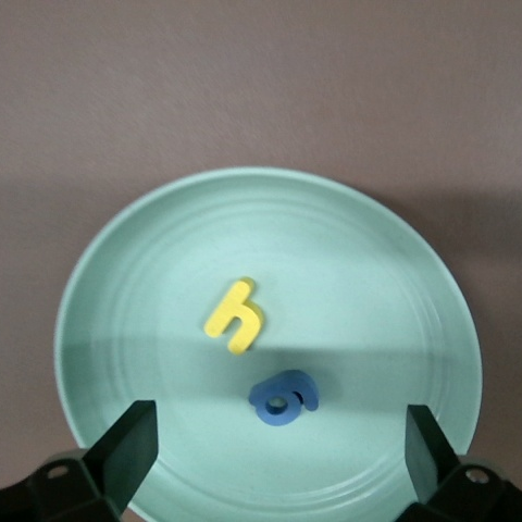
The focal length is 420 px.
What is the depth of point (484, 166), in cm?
19.3
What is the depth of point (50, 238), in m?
0.22
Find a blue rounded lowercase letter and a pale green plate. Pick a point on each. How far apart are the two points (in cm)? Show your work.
Blue rounded lowercase letter: pixel (282, 397), depth ≈ 21.8 cm
Pale green plate: pixel (349, 250), depth ≈ 19.9 cm
Gap in the image plane ≈ 8.2 cm
Depth gap = 21.8 − 19.9 = 1.9 cm
Straight-line distance = √(gap in the image plane² + depth gap²) = √(8.2² + 1.9²) = 8.4 cm
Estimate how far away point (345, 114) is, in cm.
19.3
